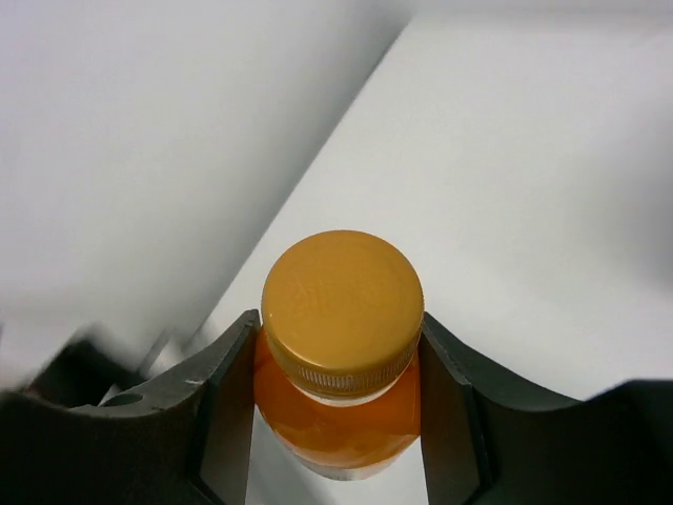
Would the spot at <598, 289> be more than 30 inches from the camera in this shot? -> No
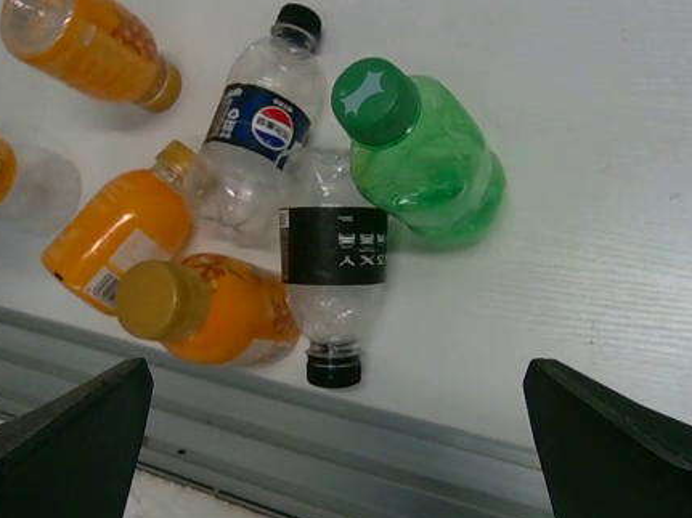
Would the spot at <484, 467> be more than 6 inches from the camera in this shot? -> Yes
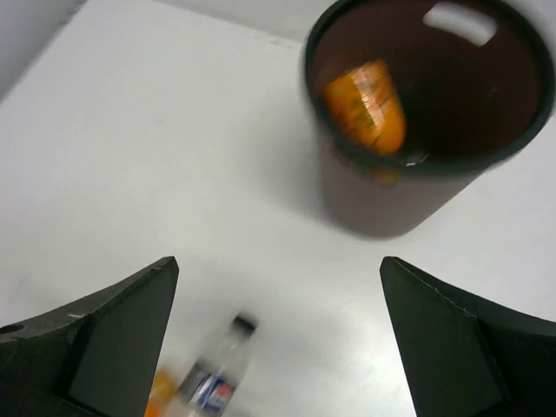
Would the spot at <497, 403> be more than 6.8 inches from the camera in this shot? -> No
